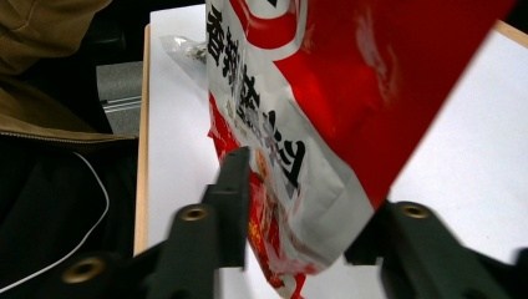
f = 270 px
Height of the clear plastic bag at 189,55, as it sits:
23 mm
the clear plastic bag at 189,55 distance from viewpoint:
354 mm
